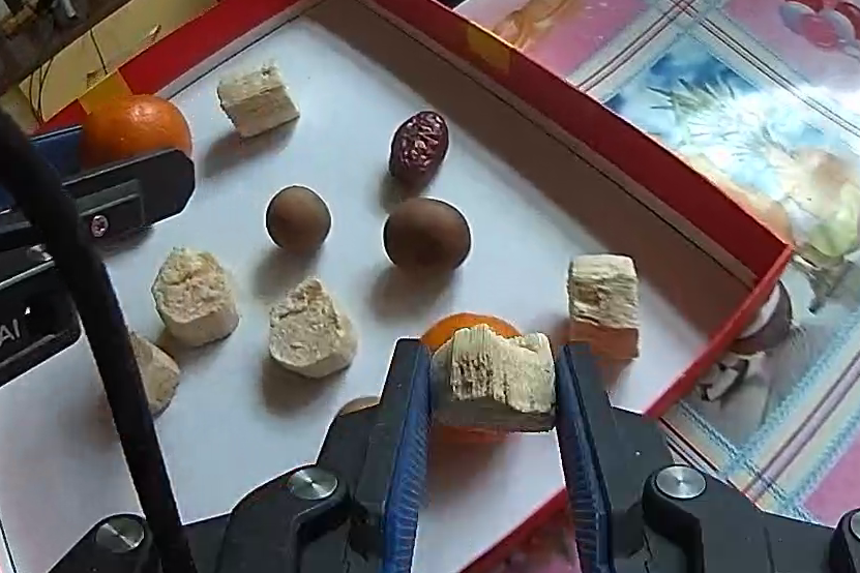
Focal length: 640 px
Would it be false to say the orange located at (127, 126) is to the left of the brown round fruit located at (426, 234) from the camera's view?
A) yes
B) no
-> B)
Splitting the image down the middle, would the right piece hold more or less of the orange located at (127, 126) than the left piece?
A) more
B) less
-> B)
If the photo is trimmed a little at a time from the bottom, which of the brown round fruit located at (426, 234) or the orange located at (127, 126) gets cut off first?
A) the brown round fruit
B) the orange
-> A)
